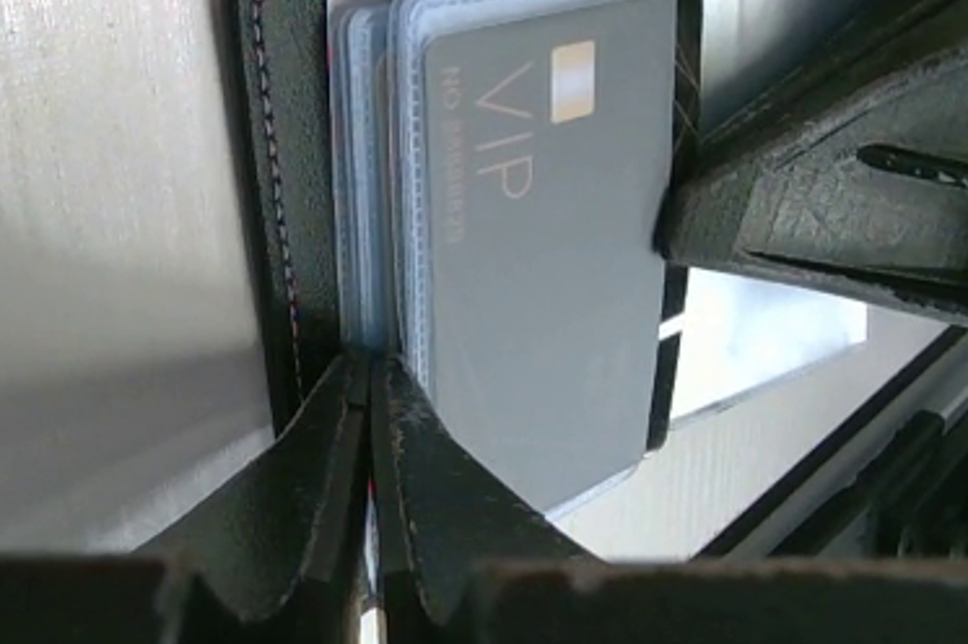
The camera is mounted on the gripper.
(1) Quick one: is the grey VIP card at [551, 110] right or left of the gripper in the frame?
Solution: right
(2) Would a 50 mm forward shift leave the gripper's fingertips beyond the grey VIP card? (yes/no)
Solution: yes
